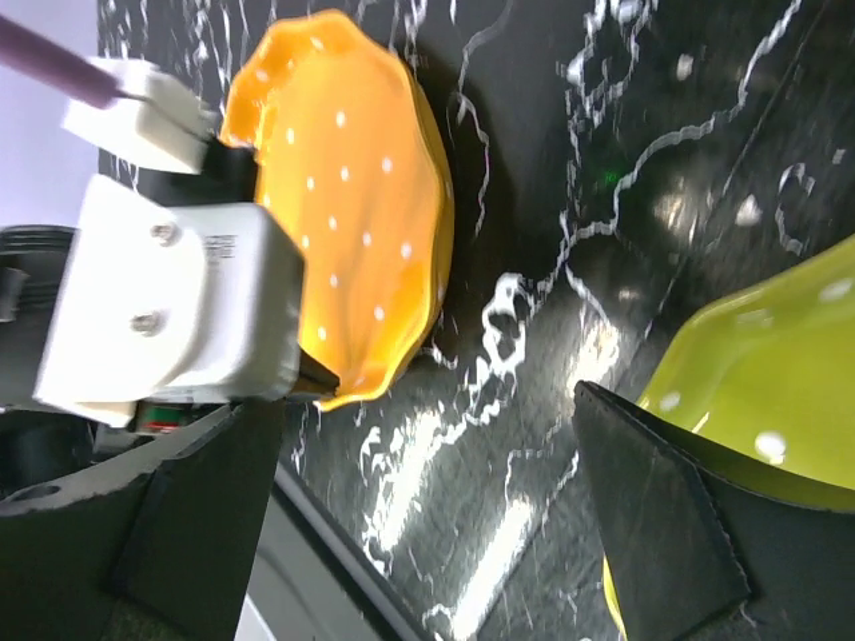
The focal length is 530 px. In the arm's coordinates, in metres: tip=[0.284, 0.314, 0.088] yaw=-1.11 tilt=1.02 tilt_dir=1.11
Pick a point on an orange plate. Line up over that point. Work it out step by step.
Orange plate: pixel (337, 119)
Spot straight below the gripper: (564, 357)
Error right in the image ≈ -0.118 m
Error up in the image ≈ 0.107 m
Image right, in the arm's axes = (cos(yaw), sin(yaw)) = (cos(-1.11), sin(-1.11)) = (0.445, -0.896)
Image up, in the arm's axes = (-sin(yaw), cos(yaw)) = (0.896, 0.445)
Move = error right · image right + error up · image up = -0.118 · (0.445, -0.896) + 0.107 · (0.896, 0.445) = (0.043, 0.153) m
Target = tip + move = (0.284, 0.314) + (0.043, 0.153) = (0.327, 0.467) m
Length of the move = √(0.043² + 0.153²) = 0.159 m
Lined up to begin with (within 0.02 m)? 0.159 ≥ 0.02, so no
